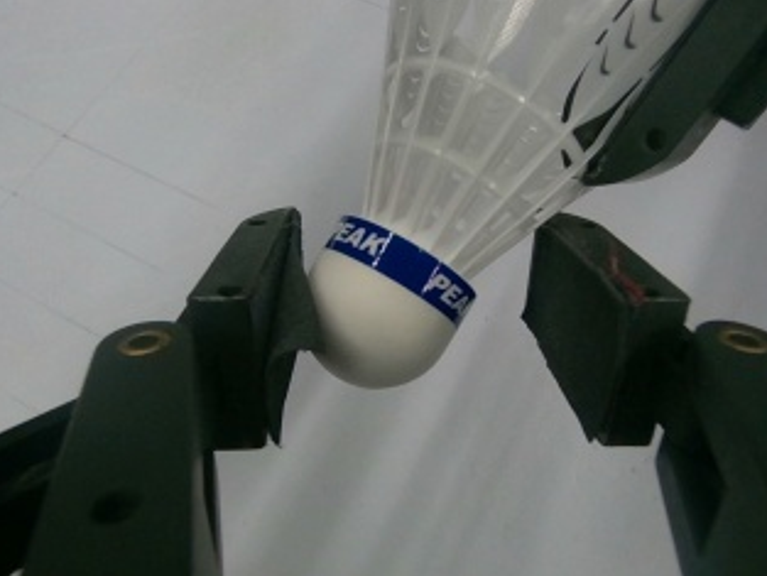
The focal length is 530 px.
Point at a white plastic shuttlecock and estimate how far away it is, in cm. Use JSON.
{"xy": [520, 67], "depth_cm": 7.1}
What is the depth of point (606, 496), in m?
0.16
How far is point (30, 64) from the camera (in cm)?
22.2
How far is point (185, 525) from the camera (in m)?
0.05
